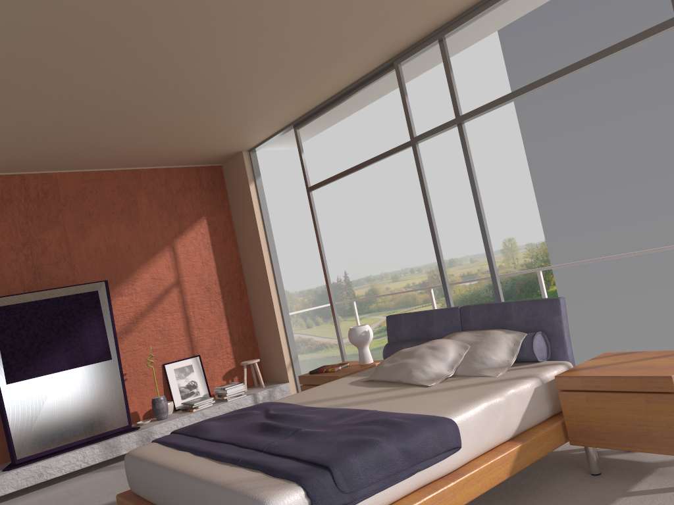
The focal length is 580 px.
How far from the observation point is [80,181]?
6537mm

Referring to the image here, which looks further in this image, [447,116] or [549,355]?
[447,116]

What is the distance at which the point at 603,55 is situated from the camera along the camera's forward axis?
146 inches

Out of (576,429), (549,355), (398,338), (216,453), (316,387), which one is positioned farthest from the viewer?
(398,338)

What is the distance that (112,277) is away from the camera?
21.5ft

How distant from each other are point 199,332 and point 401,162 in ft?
59.7

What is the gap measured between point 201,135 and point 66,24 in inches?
108

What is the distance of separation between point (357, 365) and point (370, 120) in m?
20.1

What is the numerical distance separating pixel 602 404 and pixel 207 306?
511 cm

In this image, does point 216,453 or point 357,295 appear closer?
point 216,453

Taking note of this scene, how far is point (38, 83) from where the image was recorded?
4.18 m

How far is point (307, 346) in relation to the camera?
2391cm

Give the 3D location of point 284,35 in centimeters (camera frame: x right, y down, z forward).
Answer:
(-39, -158, 424)

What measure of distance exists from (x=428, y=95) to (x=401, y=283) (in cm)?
785

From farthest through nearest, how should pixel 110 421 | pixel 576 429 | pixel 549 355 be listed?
pixel 110 421
pixel 549 355
pixel 576 429

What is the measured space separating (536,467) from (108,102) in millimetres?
4186

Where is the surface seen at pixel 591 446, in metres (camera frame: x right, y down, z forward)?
(1.36, 1.04, 3.12)

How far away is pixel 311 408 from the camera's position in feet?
11.9

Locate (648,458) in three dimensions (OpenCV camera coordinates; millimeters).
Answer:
(1744, 1155, 3267)

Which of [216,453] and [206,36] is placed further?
[206,36]

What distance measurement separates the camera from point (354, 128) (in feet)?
79.6

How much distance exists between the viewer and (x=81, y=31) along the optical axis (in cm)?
360

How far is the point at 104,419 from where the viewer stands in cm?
583
